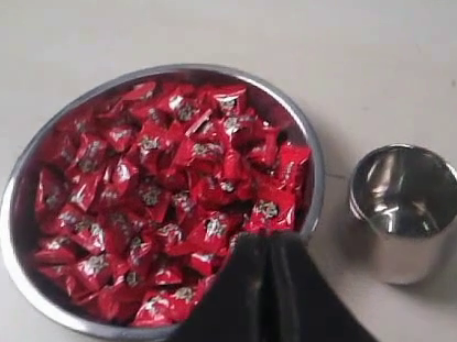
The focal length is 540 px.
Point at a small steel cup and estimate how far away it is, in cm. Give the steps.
Position in the image: (406, 192)
Edge pixels: (406, 145), (406, 284)
Size in the image = 284 - 145 = 139 px
Physical size: about 8.9 cm
Distance from the camera = focal length * physical size / size in the image = 540 * 8.9 / 139 = 34.6 cm
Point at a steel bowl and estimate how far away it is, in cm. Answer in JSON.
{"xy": [271, 102], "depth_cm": 44.1}
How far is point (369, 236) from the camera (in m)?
0.329
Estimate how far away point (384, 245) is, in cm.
32.3
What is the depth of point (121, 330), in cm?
33.0
